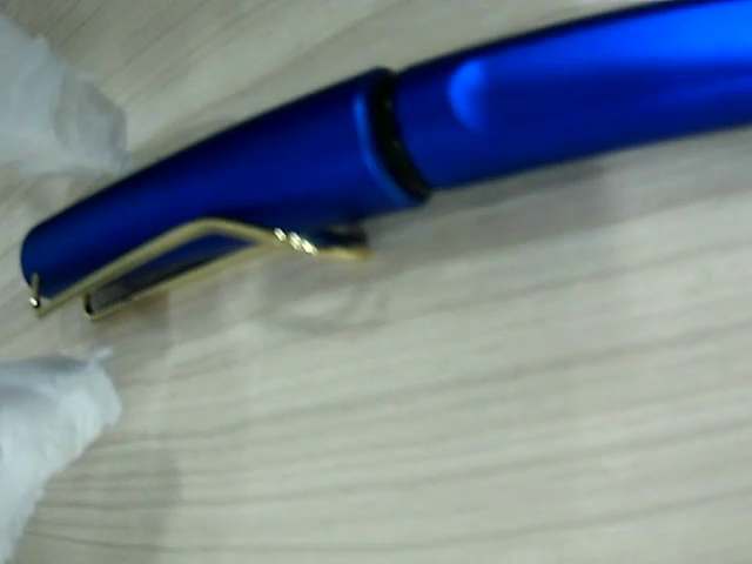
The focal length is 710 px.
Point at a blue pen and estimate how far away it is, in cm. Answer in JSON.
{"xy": [361, 149], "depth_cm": 6.0}
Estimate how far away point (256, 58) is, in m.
0.092
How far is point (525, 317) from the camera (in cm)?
6.5
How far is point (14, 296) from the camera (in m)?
0.115
